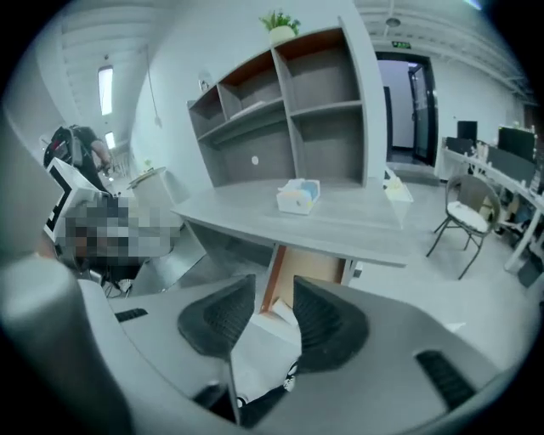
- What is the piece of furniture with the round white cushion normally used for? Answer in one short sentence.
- It is a chair, used for sitting on.
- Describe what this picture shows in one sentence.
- A robot gripper is in front of a grey desk with built-in shelves in an office, with a plant on top of the shelves and a chair off to the right.
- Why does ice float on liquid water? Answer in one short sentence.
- Ice floats because it is less dense than liquid water.
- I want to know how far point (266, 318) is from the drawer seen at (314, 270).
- Roughly 18.5cm
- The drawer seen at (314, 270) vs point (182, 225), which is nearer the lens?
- The drawer seen at (314, 270)
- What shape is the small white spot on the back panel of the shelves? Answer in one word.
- Round
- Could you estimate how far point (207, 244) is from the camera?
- Roughly 79.2cm
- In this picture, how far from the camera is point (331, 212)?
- Roughly 29.1cm
